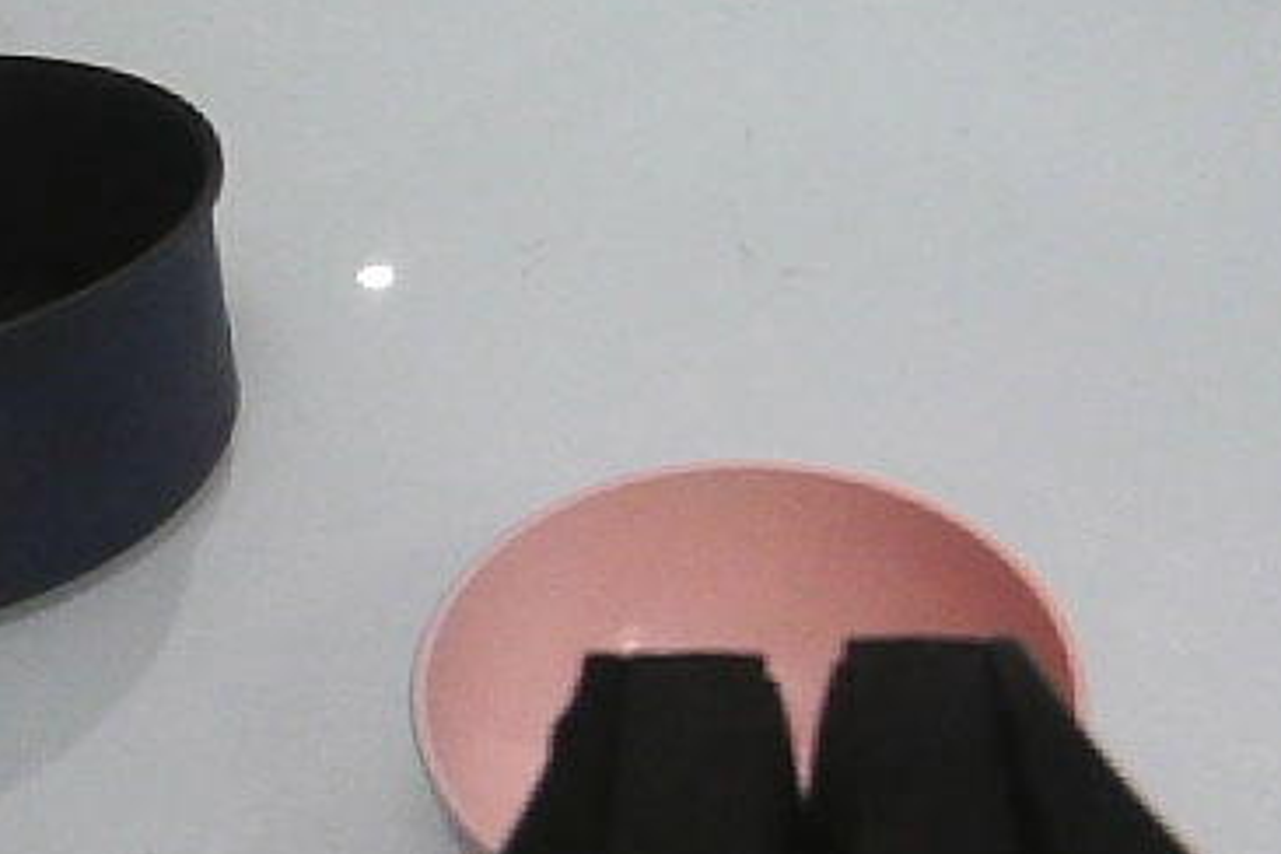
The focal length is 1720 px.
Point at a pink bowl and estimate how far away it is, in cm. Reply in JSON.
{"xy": [768, 558], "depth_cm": 40.4}
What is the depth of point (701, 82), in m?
0.728
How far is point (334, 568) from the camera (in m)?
0.455
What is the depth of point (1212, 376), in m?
0.546
